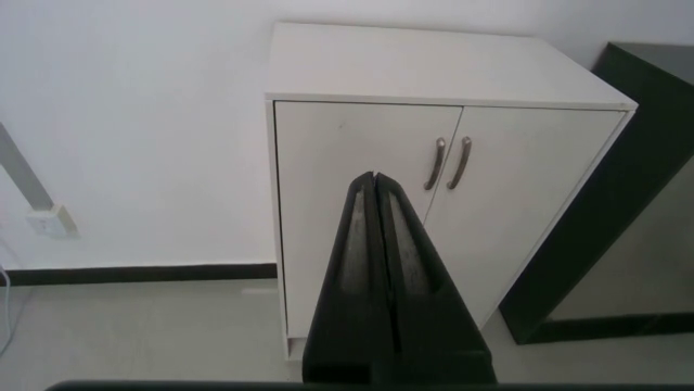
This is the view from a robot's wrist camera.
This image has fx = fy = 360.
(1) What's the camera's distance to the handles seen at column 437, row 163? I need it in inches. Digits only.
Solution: 19.1
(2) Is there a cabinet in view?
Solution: yes
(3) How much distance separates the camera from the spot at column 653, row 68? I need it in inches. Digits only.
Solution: 23.8
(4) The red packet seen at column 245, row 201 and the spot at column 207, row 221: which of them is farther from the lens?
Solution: not in frame
